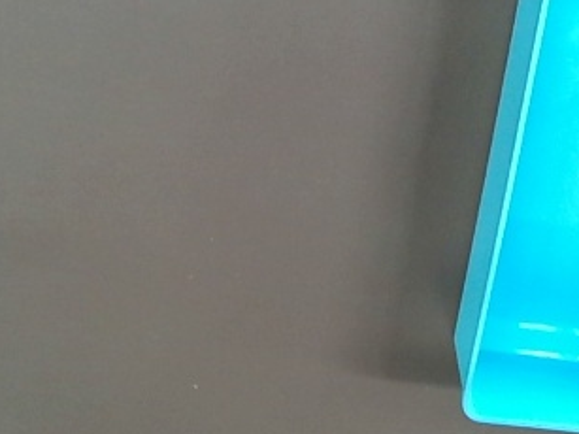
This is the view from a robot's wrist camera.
### In the actual world, the bin near [500, 227] is how far from the surface at [415, 134] in cm? Tell me briefly.
Best guess: 13.0 cm.

### Distance from the surface at [451, 410] to the surface at [187, 83] in cm? Tell me briefly.
approx 34.3 cm

### Tell me the distance between the camera and the surface at [415, 134]. I need it in cm. Tell me briefly.
Roughly 55.5 cm.

### Give me the depth of the bin near [500, 227]. I need it in cm. Answer in a sentence.
I'd say 45.0 cm.

### Tell me how far into the scene the surface at [65, 112] sits, measured from the camera. I need it in cm. Tell me briefly.
56.6 cm.

